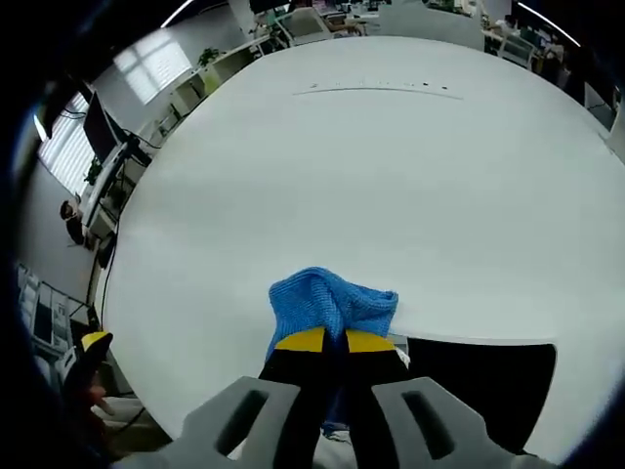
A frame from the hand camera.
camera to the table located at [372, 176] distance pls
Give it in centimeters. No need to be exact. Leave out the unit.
18
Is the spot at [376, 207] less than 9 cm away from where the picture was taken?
no
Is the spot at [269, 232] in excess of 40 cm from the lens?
no
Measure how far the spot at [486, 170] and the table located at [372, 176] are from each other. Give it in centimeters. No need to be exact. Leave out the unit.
13
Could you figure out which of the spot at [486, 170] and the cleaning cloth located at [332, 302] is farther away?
spot at [486, 170]
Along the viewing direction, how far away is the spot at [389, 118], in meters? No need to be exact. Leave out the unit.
0.22
